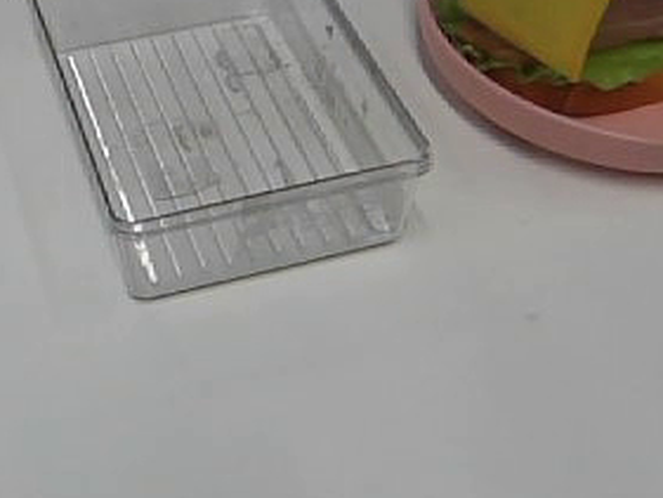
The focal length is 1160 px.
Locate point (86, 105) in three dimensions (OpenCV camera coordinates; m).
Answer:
(-0.118, -0.070, 0.557)

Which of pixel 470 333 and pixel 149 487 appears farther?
pixel 470 333

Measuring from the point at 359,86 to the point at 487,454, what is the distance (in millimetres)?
179

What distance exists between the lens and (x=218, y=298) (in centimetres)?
47.7

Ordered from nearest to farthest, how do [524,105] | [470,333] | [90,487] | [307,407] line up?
[90,487]
[307,407]
[470,333]
[524,105]

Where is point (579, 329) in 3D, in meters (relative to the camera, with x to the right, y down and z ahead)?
(0.098, 0.033, 0.480)

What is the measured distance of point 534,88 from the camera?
55.4 cm

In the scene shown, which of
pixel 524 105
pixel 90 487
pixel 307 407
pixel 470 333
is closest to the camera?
pixel 90 487

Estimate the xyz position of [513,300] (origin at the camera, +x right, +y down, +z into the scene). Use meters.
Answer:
(0.074, 0.022, 0.488)

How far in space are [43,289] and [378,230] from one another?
5.67 inches

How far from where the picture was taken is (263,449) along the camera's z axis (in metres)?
0.427

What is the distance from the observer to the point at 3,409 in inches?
16.89

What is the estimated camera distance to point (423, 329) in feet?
1.553

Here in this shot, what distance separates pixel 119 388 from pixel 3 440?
48mm

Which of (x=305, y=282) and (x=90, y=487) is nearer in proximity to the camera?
(x=90, y=487)

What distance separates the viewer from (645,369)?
1.534ft

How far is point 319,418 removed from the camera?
43.9 centimetres

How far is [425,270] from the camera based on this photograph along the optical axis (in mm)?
496

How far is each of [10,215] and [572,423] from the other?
0.817ft

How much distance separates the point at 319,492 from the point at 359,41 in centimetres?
20.8

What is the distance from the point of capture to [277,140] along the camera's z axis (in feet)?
1.793

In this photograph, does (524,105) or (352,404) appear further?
(524,105)

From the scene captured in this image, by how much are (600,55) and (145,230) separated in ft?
0.792
